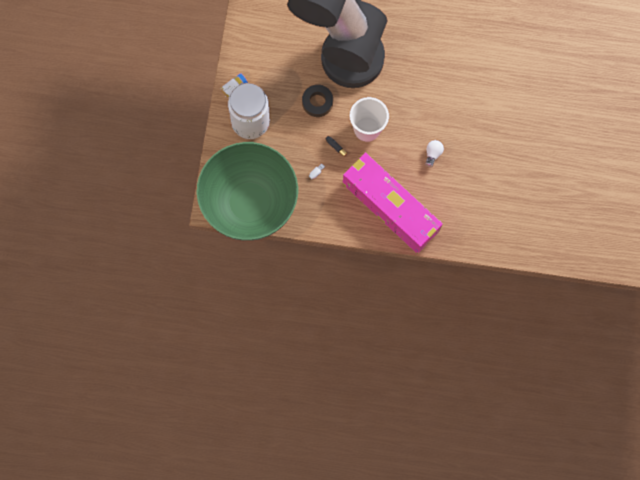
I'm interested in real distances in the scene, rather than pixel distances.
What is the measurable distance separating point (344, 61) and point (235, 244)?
796 mm

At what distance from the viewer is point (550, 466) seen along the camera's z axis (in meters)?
2.819

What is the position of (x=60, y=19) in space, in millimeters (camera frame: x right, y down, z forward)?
(-679, -577, 3084)

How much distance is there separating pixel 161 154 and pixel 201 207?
0.804 meters

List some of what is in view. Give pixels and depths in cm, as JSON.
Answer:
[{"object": "bulb", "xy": [433, 152], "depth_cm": 231.7}]

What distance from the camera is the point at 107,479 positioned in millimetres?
2798

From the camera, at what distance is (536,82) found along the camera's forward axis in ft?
7.830

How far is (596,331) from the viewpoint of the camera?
9.517ft

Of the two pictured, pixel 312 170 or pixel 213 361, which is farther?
pixel 213 361

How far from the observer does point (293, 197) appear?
2.266 meters

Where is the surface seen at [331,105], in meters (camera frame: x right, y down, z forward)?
(0.023, -0.268, 2.348)

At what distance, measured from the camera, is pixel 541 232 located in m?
2.310

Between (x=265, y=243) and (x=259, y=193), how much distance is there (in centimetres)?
63.5

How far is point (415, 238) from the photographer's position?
2240 millimetres

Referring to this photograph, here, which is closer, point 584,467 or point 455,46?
point 455,46

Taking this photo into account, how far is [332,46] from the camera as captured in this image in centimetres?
223.4

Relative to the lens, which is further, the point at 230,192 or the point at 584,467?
the point at 584,467

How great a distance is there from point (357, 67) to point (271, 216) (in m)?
0.334
